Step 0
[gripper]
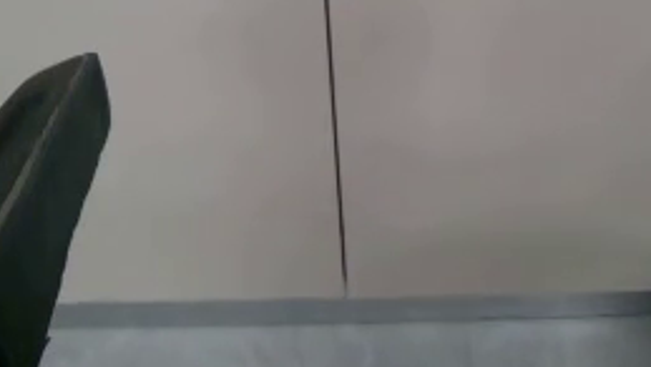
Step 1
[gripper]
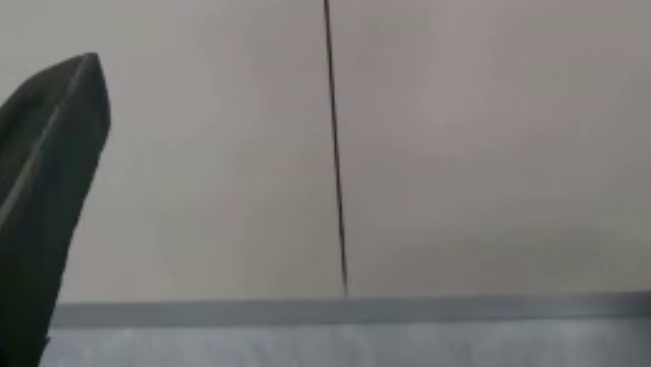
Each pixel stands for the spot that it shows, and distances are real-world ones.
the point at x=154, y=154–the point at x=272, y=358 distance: 0.299 m
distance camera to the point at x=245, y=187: 0.701 m
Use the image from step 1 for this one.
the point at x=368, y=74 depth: 0.612 m
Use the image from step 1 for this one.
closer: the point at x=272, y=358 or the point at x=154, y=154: the point at x=154, y=154
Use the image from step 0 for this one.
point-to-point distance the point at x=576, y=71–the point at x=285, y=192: 0.261 m
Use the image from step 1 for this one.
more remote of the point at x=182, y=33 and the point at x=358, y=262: the point at x=358, y=262
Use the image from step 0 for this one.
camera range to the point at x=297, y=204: 0.717 m
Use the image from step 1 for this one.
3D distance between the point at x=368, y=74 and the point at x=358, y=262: 0.225 m
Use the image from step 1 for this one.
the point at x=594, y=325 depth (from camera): 0.876 m
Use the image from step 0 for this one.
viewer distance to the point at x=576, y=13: 0.570 m
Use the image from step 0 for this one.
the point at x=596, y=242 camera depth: 0.749 m
